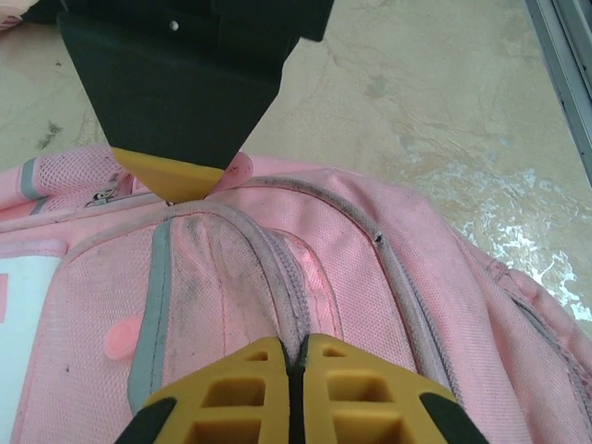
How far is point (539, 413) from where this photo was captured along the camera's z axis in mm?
127

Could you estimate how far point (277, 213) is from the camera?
14.5cm

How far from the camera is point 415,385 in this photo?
65mm

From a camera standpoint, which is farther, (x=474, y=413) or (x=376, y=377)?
(x=474, y=413)

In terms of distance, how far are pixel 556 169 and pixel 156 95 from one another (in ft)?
0.811

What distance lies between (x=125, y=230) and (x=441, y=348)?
0.438 ft

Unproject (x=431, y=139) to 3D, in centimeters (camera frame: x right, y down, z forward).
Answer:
(10.1, -5.8, 25.9)

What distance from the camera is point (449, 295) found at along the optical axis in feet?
0.429

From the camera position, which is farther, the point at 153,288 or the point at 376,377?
the point at 153,288

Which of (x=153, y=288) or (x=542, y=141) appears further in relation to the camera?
(x=542, y=141)

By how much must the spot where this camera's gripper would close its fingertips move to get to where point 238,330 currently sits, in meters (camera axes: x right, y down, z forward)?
(-0.018, 0.000, 0.019)

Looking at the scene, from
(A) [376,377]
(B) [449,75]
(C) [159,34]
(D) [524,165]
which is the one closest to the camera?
(A) [376,377]

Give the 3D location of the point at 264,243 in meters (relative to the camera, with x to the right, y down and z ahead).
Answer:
(-0.009, 0.007, 0.112)

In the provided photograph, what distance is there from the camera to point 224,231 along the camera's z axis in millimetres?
123

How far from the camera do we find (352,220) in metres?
0.136

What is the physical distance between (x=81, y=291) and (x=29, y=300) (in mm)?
55

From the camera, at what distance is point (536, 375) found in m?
0.131

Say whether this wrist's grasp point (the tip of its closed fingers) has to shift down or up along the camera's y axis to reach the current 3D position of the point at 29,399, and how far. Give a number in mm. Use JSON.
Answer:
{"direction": "down", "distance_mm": 40}

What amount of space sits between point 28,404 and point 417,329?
158 mm

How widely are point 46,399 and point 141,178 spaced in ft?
0.324

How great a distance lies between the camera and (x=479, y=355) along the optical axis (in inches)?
4.84

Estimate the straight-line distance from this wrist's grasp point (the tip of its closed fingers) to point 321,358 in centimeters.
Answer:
1.9

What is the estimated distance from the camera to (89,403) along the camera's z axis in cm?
13.1

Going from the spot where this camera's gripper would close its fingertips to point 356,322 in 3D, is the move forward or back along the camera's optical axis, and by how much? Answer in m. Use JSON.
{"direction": "forward", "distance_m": 0.022}

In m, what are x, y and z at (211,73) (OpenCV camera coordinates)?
(-0.022, -0.040, 0.098)

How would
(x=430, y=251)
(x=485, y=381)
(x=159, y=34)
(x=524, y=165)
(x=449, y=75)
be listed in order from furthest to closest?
(x=449, y=75)
(x=524, y=165)
(x=430, y=251)
(x=485, y=381)
(x=159, y=34)

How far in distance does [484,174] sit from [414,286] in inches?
6.02
